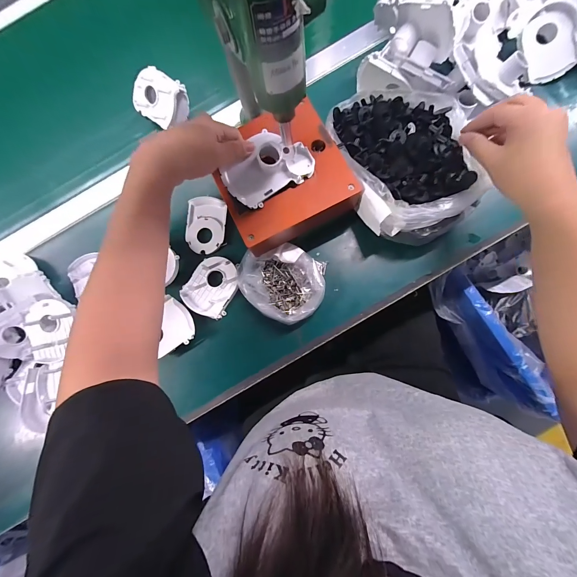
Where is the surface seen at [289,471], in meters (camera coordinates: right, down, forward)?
(0.001, 0.144, 0.217)

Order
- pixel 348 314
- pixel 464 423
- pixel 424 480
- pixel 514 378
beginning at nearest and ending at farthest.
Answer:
pixel 424 480
pixel 464 423
pixel 348 314
pixel 514 378

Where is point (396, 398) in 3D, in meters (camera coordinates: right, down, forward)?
(0.124, 0.126, 0.317)

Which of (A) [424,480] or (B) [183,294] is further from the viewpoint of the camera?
(B) [183,294]

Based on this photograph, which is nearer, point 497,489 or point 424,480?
point 497,489

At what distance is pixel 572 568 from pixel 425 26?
49.6cm

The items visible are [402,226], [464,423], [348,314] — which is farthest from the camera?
[348,314]

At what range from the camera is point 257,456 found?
0.237m

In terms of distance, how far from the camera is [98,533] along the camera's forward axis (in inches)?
6.01

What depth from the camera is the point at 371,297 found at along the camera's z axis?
371 millimetres

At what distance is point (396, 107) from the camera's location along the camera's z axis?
13.49 inches

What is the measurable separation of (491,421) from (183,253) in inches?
15.70

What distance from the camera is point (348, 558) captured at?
15.9 cm

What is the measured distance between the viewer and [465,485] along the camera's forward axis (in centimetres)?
19.6

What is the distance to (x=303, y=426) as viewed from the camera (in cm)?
26.7

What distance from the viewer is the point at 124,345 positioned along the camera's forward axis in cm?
22.8

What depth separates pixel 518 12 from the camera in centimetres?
36.6

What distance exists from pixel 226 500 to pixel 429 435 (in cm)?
17.3

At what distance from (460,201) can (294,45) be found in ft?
0.768

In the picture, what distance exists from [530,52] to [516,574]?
570 mm

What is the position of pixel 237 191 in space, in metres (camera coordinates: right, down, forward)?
(-0.059, -0.112, 0.318)

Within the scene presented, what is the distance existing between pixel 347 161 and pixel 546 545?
0.353m
